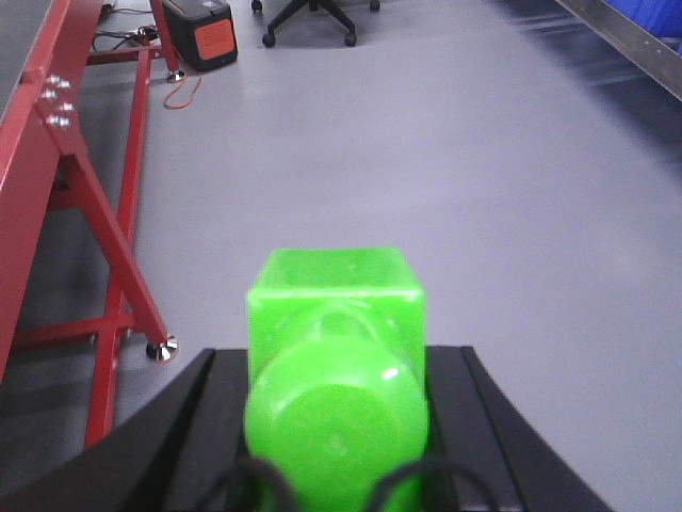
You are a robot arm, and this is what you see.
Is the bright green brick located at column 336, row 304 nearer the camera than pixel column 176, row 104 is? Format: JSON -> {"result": true}
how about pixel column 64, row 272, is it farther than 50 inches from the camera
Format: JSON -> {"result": true}
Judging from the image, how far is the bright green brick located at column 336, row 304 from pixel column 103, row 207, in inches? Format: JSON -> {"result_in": 38.5}
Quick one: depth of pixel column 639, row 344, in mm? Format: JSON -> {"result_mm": 1335}
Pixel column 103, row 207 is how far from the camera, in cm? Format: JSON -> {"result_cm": 98.0}
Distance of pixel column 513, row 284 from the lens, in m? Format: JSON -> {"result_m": 1.469}
